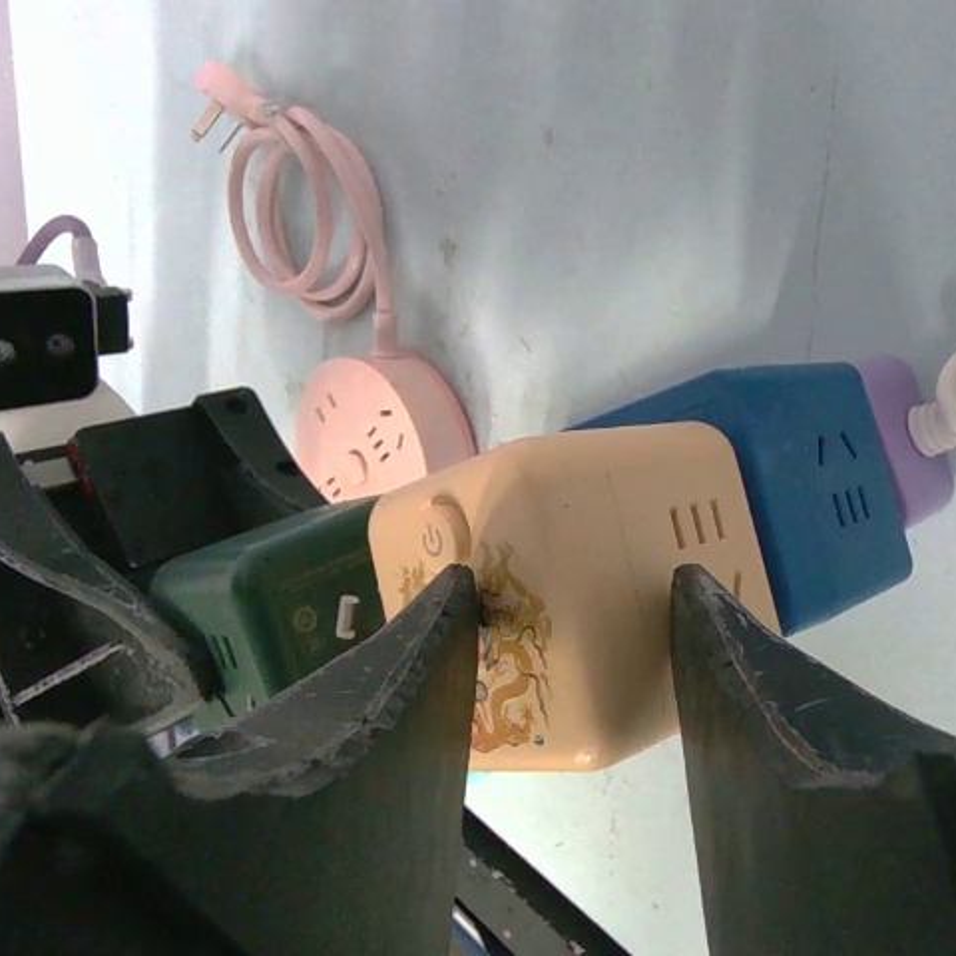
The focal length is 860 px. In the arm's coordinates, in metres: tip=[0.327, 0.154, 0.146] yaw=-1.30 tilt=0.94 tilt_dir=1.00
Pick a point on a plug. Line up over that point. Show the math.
Plug: pixel (791, 413)
Spot straight below the gripper: (574, 582)
Error right in the image: about 0.001 m
Error up in the image: about 0.020 m
Image right, in the arm's axes = (cos(yaw), sin(yaw)) = (cos(-1.30), sin(-1.30)) = (0.267, -0.964)
Image up, in the arm's axes = (-sin(yaw), cos(yaw)) = (0.964, 0.267)
Move = error right * image right + error up * image up = 0.001 * (0.267, -0.964) + 0.020 * (0.964, 0.267) = (0.020, 0.004) m
New position = tip + move = (0.327, 0.154) + (0.020, 0.004) = (0.347, 0.158) m
Length of the move = sqrt(0.020^2 + 0.004^2) = 0.02040 m
Lined up to begin with (within 0.02 m)? 0.02040 >= 0.02, so no
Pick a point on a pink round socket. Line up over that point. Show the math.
Pink round socket: pixel (381, 417)
Spot straight below the gripper: (574, 582)
Error right in the image: about -0.210 m
Error up in the image: about -0.007 m (measured parallel to the ground, though from here the point appears above the landing spot)
Image right, in the arm's axes = (cos(yaw), sin(yaw)) = (cos(-1.30), sin(-1.30)) = (0.267, -0.964)
Image up, in the arm's axes = (-sin(yaw), cos(yaw)) = (0.964, 0.267)
Move = error right * image right + error up * image up = -0.210 * (0.267, -0.964) + (-0.007) * (0.964, 0.267) = (-0.063, 0.201) m
New position = tip + move = (0.327, 0.154) + (-0.063, 0.201) = (0.264, 0.355) m
Length of the move = sqrt((-0.063)^2 + 0.201^2) = 0.211 m
Lined up to begin with (within 0.02 m)? 0.211 >= 0.02, so no
